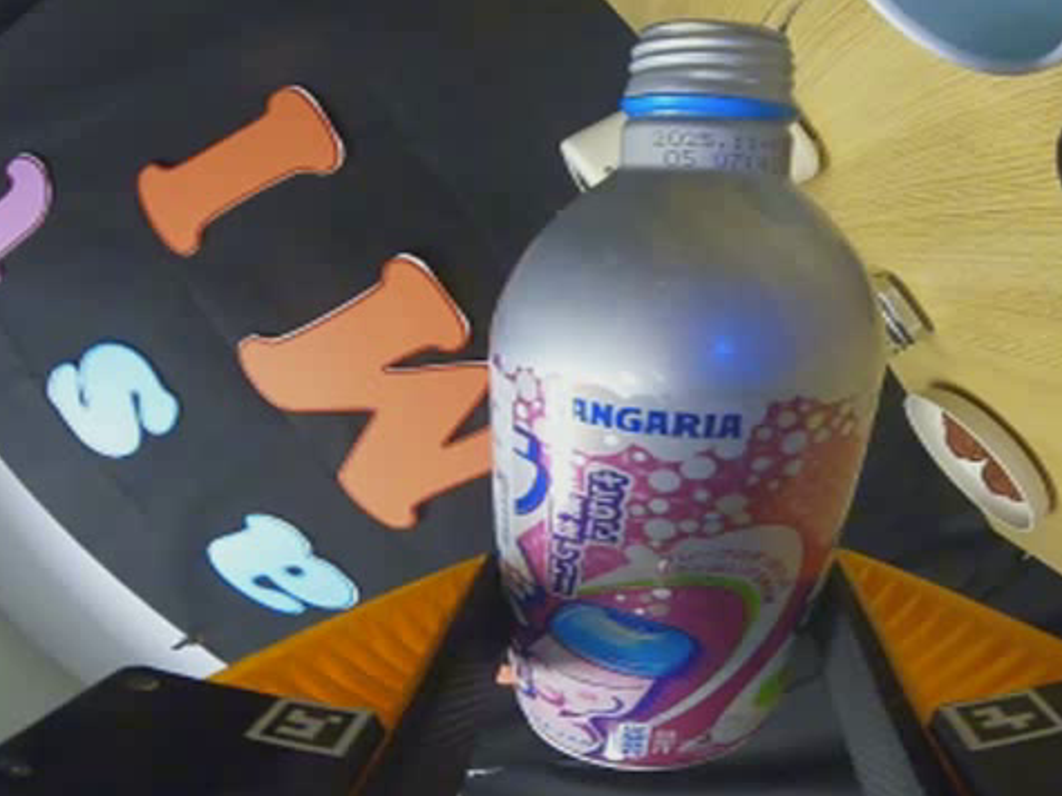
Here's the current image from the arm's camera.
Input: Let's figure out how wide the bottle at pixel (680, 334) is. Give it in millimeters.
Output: 58 mm
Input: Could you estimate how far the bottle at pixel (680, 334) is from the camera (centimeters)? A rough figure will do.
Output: 9 cm
